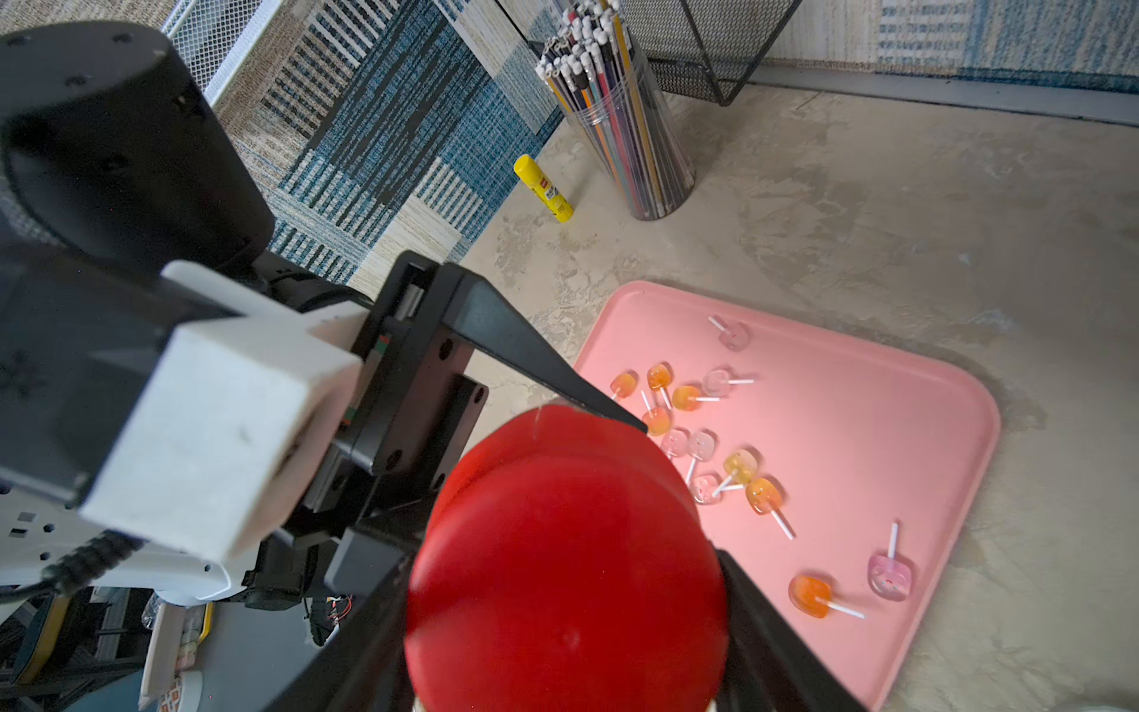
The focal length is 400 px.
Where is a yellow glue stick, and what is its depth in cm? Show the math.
Position in the image: (528, 169)
Opposite edges: (518, 158), (567, 219)
Span in pixels = √((567 - 518)² + (219 - 158)²) = 78 px
Actual span ≈ 9.9 cm
Depth = focal length · actual span / span in pixels = 400 · 9.9 / 78 = 50.8 cm
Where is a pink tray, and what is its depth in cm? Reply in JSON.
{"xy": [872, 426], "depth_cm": 27.3}
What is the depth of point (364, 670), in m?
0.066
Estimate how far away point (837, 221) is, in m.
0.341
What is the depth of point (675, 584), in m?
0.076
